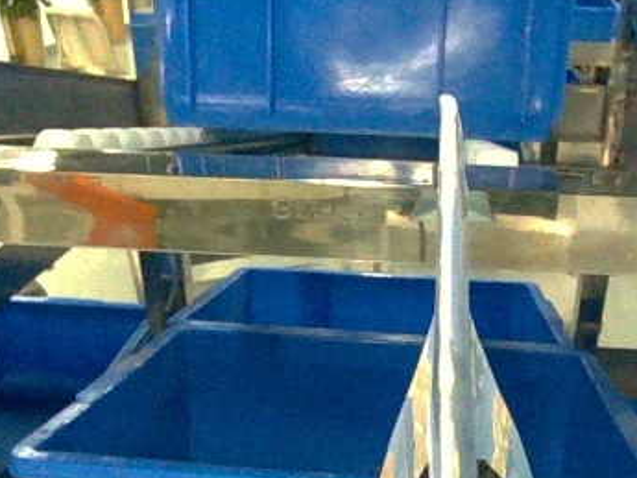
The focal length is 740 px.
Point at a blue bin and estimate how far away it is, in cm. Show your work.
Position in the image: (318, 13)
Edge pixels: (158, 9), (569, 22)
Size in the image = √((569 − 158)² + (22 − 9)²) = 411 px
Physical size ≈ 32.9 cm
Depth = focal length × physical size ÷ size in the image = 740 × 32.9 ÷ 411 = 59.2 cm
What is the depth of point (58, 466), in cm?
51.0
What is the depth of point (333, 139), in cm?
74.4
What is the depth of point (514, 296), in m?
1.101
